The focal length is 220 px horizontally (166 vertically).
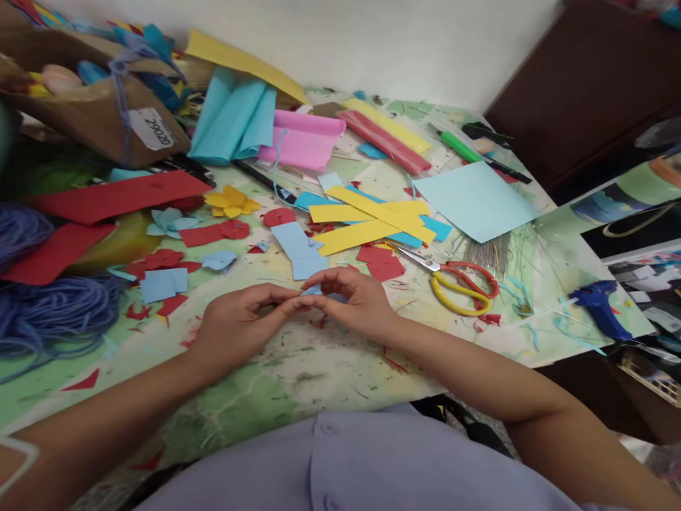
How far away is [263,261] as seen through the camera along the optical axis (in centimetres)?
32.4

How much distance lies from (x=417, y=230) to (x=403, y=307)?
0.17 metres

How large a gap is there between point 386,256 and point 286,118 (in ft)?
1.21

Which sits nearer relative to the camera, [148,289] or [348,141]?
[148,289]

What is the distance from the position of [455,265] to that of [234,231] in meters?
0.34

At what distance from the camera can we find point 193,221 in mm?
343

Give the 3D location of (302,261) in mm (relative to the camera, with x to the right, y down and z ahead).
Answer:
(-50, 12, 321)

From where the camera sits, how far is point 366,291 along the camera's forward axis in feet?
0.73

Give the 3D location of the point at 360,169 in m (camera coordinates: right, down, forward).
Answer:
(0.042, -0.224, 0.441)

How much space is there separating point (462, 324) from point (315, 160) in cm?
41.6

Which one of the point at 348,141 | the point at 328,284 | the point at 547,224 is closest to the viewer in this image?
the point at 328,284

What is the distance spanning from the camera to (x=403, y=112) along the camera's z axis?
573 millimetres

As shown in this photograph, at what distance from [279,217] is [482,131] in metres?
0.62

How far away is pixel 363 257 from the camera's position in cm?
33.7

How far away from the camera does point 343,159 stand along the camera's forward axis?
0.45 m

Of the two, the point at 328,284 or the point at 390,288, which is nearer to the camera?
the point at 328,284

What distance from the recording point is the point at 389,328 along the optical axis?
228 mm

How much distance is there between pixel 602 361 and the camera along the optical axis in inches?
21.55

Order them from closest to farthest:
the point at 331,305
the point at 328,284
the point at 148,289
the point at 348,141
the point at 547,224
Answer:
the point at 331,305 → the point at 328,284 → the point at 148,289 → the point at 547,224 → the point at 348,141

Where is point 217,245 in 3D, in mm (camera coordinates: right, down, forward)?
(-162, -18, 331)

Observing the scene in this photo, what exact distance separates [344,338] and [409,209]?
0.29 metres

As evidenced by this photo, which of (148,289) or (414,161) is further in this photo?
(414,161)

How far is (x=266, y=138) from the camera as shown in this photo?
392mm
